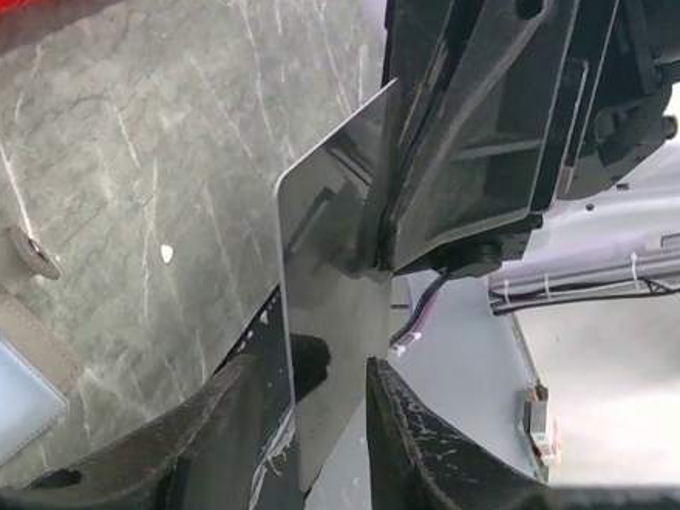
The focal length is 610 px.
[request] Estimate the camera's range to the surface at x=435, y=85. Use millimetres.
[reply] About 162 mm.
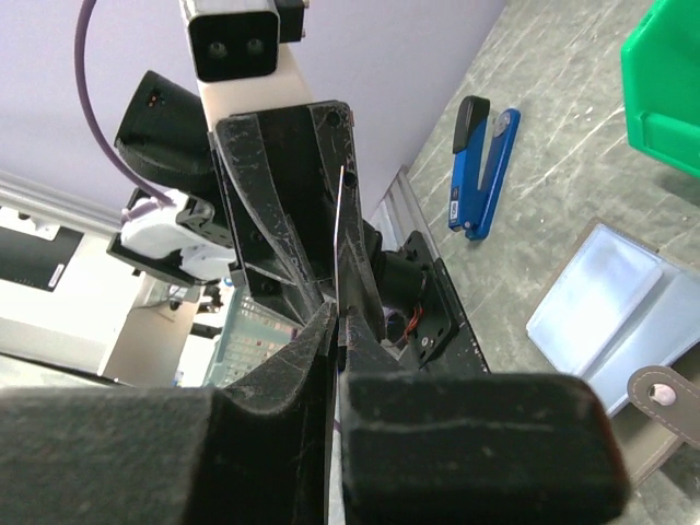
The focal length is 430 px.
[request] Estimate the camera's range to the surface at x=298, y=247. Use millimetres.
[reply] About 201 mm.
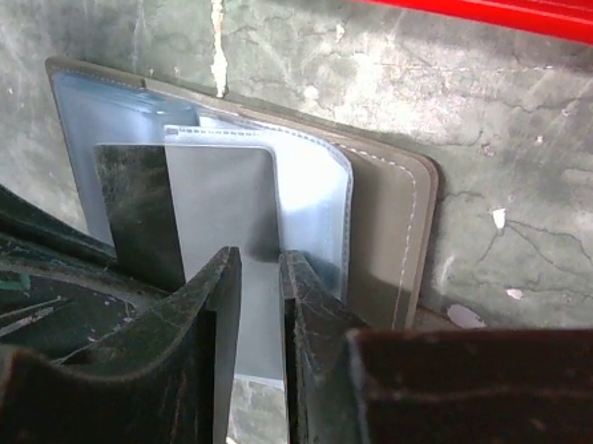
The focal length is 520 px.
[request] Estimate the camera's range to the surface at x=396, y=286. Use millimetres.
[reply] About 135 mm.
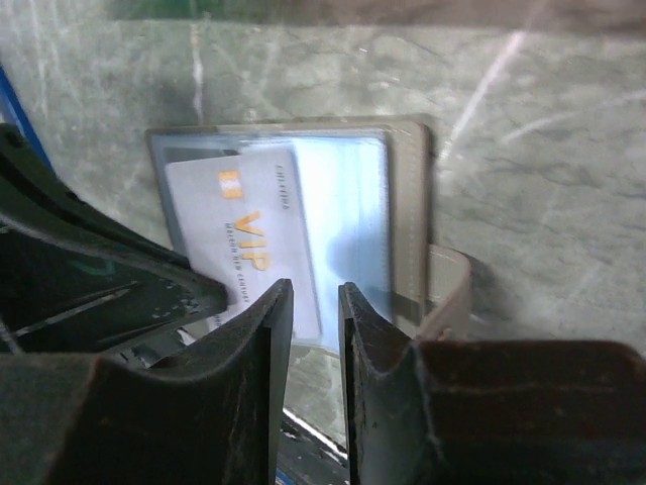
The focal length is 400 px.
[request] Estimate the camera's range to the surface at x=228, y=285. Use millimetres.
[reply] About 178 mm.
